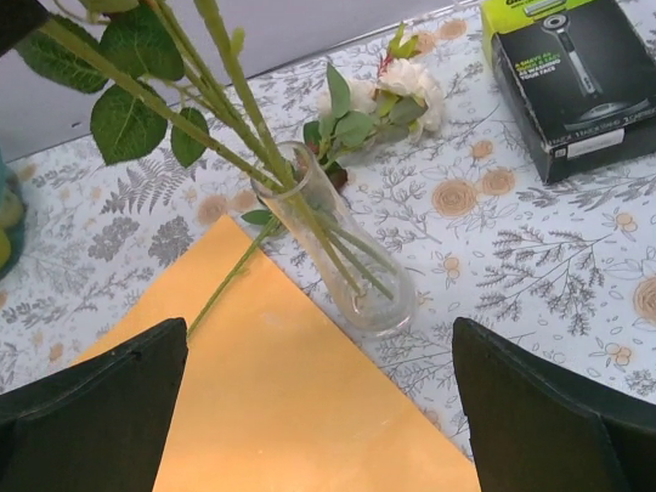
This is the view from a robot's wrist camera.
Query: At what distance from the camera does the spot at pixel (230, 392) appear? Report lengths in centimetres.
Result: It's about 42.8 cm away.
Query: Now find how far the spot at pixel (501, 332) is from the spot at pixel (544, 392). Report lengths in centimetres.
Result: It comes to 30.8 cm.
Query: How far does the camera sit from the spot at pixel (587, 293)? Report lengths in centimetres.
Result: Close to 36.6 cm.
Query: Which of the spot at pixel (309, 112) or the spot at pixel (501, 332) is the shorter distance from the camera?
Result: The nearer one is the spot at pixel (501, 332).
